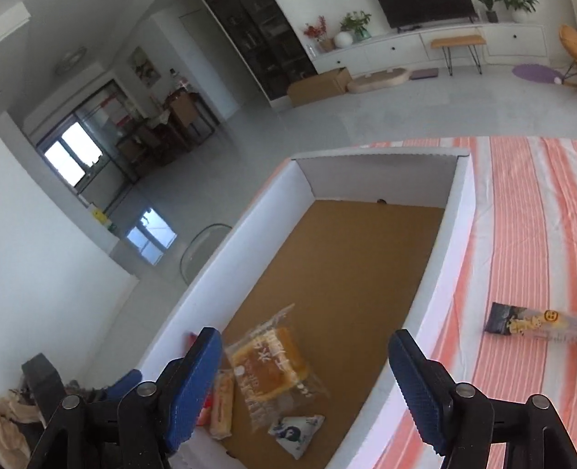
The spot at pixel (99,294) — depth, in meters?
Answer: 1.688 m
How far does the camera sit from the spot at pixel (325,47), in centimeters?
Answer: 254.6 cm
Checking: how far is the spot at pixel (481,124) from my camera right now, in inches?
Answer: 50.1 in
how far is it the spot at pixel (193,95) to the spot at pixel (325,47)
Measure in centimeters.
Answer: 214.0 cm
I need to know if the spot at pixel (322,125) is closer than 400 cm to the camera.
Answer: yes
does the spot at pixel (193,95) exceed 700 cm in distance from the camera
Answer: no
